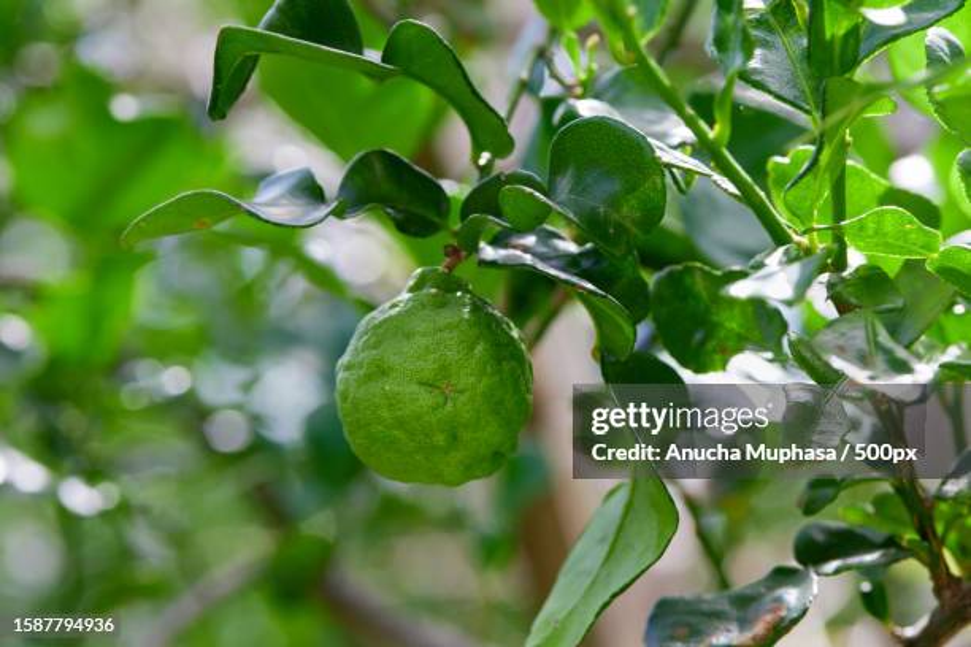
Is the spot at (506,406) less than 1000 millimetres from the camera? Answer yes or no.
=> yes
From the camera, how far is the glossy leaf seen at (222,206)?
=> 493 millimetres
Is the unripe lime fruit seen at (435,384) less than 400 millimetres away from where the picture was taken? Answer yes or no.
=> no
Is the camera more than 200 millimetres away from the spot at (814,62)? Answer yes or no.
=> yes
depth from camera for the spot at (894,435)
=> 520 millimetres
